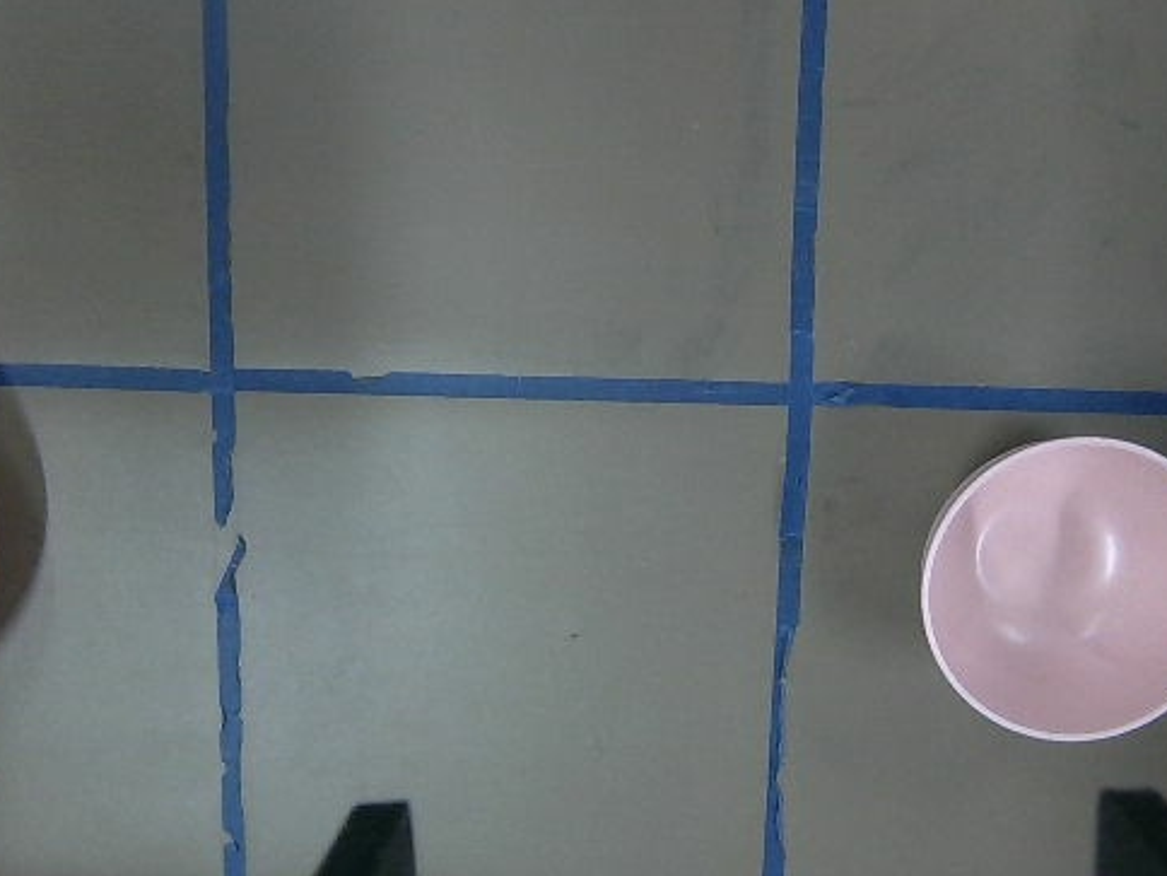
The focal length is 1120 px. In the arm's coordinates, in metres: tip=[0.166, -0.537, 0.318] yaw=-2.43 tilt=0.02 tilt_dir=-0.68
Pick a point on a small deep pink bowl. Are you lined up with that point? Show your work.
Small deep pink bowl: pixel (1081, 573)
Where the gripper would land: (703, 494)
Gap right in the picture ≈ 0.160 m
Gap up in the picture ≈ -0.036 m
Picture right, in the arm's axes = (cos(yaw), sin(yaw)) = (cos(-2.43), sin(-2.43)) = (-0.757, -0.653)
Picture up, in the arm's axes = (-sin(yaw), cos(yaw)) = (0.653, -0.757)
Move = gap right × picture right + gap up × picture up = 0.160 × (-0.757, -0.653) + (-0.036) × (0.653, -0.757) = (-0.145, -0.077) m
Goal = tip + move = (0.166, -0.537) + (-0.145, -0.077) = (0.021, -0.614) m
Length of the move = √((-0.145)² + (-0.077)²) = 0.164 m
Lined up (within 0.02 m)? 0.164 ≥ 0.02, so no
